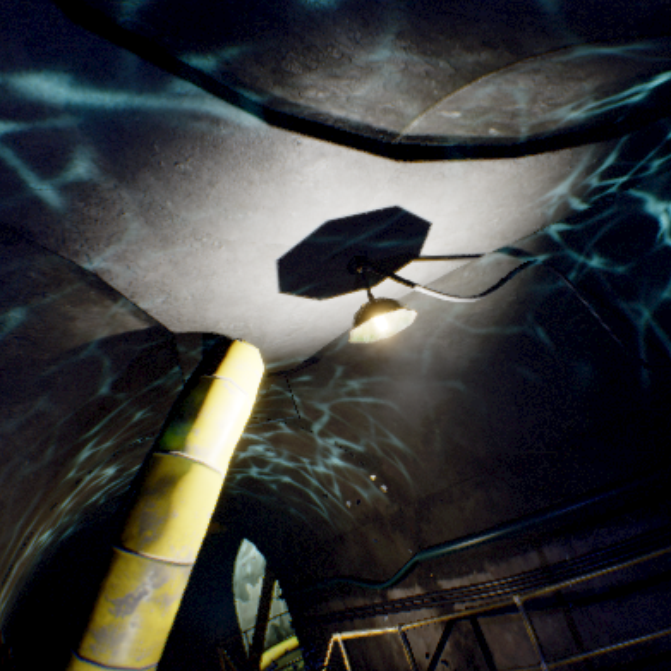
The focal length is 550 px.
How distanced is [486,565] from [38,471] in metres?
4.39

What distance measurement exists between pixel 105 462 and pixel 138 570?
3.34m

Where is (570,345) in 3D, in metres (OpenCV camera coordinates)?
(2.30, 0.11, 5.09)

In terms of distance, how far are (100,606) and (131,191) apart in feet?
6.49

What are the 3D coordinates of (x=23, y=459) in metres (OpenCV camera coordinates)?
(-2.03, 0.82, 3.87)

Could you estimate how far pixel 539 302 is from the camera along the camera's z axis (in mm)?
4910

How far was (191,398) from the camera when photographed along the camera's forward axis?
129 inches

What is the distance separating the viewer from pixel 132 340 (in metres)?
3.89

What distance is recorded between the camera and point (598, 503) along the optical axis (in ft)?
16.5

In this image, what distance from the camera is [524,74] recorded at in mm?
2295

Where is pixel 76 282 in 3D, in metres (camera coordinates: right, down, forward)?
(-1.36, -0.28, 3.12)

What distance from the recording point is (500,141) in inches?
123

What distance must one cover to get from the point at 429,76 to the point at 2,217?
1.84 m

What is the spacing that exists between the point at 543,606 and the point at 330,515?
3.68m

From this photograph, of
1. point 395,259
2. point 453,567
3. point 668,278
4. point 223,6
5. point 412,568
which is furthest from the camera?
point 412,568

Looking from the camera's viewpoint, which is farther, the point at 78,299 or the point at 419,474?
the point at 419,474

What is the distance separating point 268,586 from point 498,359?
12559mm

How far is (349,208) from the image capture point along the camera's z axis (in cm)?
311

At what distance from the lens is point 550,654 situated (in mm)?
5275

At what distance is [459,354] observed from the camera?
17.3ft

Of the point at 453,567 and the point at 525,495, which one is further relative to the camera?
the point at 453,567

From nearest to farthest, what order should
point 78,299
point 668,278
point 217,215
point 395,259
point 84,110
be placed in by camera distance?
1. point 84,110
2. point 217,215
3. point 78,299
4. point 395,259
5. point 668,278

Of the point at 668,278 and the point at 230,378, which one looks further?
the point at 668,278
